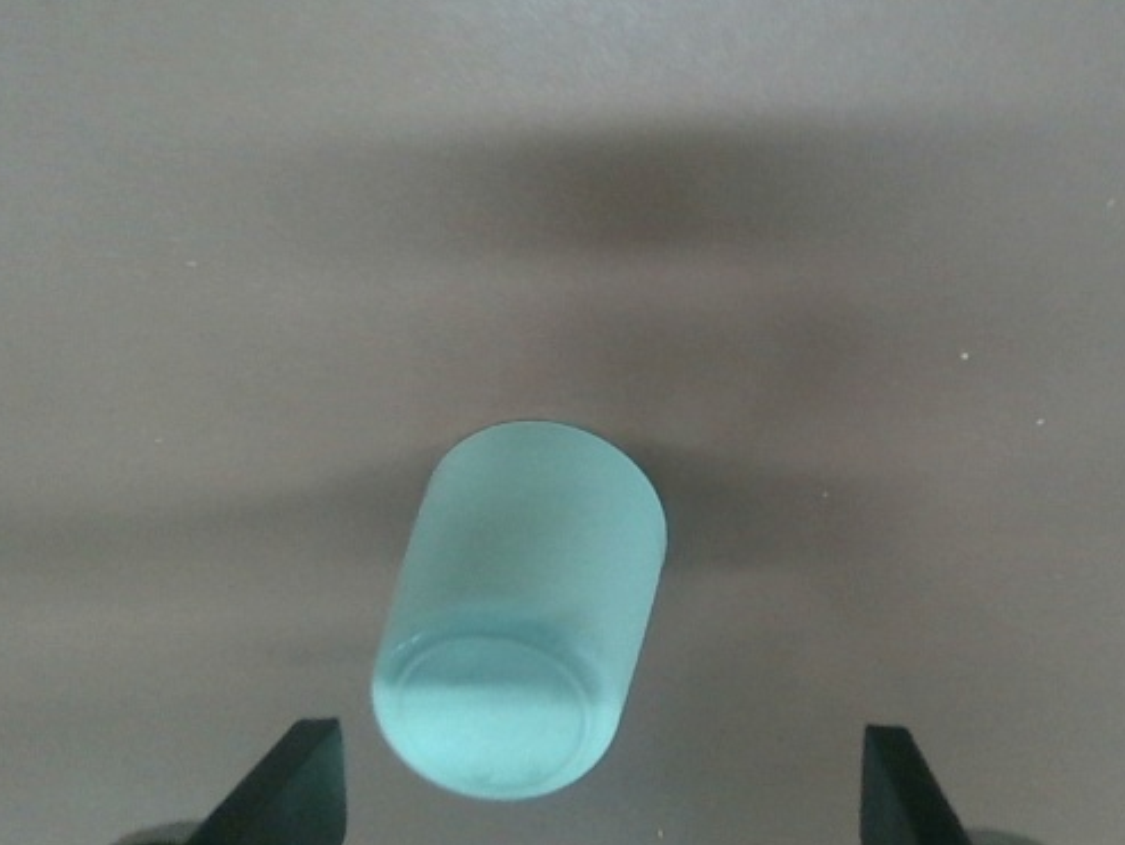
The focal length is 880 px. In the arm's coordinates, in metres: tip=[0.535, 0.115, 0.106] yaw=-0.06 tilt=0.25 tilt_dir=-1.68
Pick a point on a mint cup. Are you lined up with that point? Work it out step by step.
Mint cup: at (522, 595)
Going straight down, the gripper lands at: (627, 580)
Offset right in the picture ≈ -0.022 m
Offset up in the picture ≈ 0.009 m
Picture right, in the arm's axes = (cos(yaw), sin(yaw)) = (cos(-0.06), sin(-0.06)) = (0.998, -0.060)
Picture up, in the arm's axes = (-sin(yaw), cos(yaw)) = (0.060, 0.998)
Move = offset right × picture right + offset up × picture up = -0.022 × (0.998, -0.060) + 0.009 × (0.060, 0.998) = (-0.021, 0.010) m
New position = tip + move = (0.535, 0.115) + (-0.021, 0.010) = (0.514, 0.125) m
Length of the move = √((-0.021)² + 0.010²) = 0.023 m
Lined up (within 0.02 m)? 0.023 ≥ 0.02, so no
